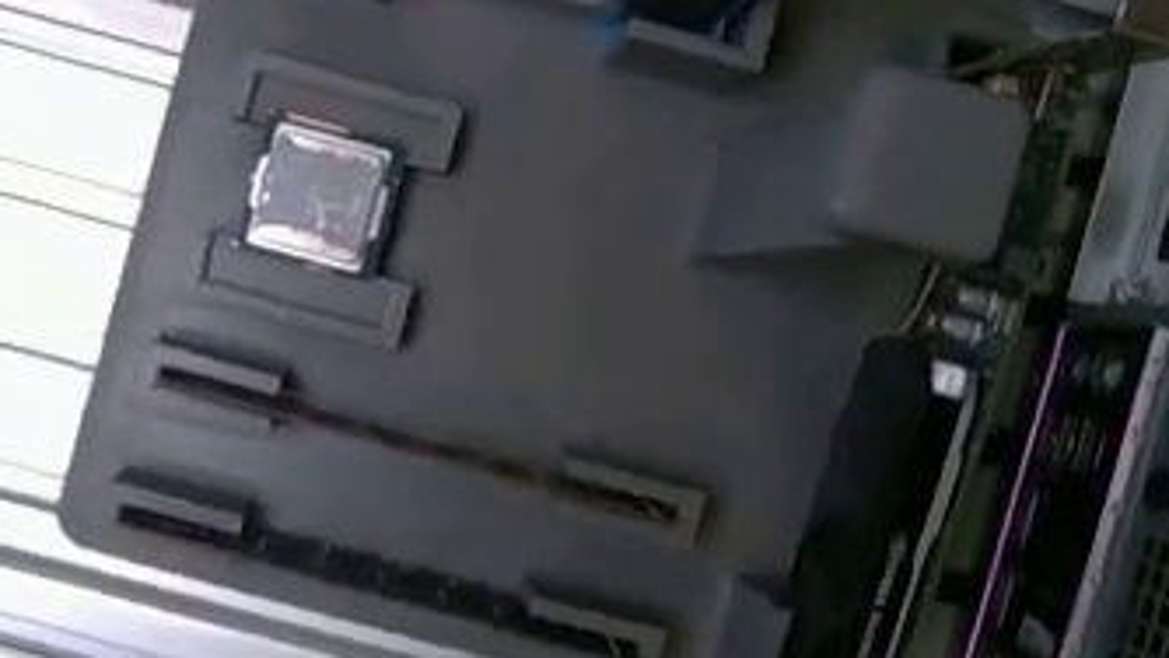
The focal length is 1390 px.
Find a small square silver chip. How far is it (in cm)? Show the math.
Location: (323, 183)
Opposite edges: (254, 178), (386, 214)
Apparent size = sqrt((386 - 254)**2 + (214 - 178)**2) = 137 px
Physical size ~ 3.4 cm
Depth = focal length * physical size / apparent size = 1390 * 3.4 / 137 = 34.5 cm
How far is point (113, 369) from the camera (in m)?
0.360
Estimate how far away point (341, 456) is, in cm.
36.1
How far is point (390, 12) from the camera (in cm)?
36.0
